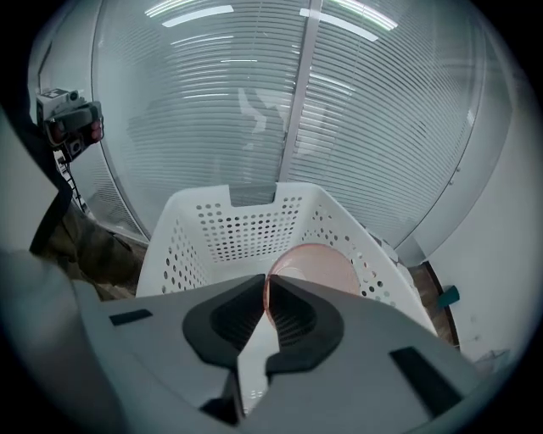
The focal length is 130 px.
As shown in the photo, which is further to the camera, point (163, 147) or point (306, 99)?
point (163, 147)

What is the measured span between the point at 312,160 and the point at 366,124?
9.89 inches

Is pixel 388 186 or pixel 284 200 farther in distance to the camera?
pixel 388 186

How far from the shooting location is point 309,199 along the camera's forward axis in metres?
0.24

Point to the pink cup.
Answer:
(327, 264)

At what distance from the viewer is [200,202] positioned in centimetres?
19.3

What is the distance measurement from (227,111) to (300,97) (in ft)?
0.82

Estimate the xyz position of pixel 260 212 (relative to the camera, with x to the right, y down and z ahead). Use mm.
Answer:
(-19, -3, 231)

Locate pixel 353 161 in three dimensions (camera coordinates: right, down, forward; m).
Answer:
(0.340, -0.214, 0.449)

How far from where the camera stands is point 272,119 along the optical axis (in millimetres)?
379

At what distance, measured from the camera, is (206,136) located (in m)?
0.42

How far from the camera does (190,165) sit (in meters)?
0.50

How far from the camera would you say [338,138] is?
0.40m

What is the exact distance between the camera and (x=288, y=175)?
51.5 centimetres

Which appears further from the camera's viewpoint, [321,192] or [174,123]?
[174,123]

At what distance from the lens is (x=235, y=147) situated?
0.45 m

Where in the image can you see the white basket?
(222, 233)

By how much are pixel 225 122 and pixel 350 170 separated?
0.53 metres

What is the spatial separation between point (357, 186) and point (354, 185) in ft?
0.07
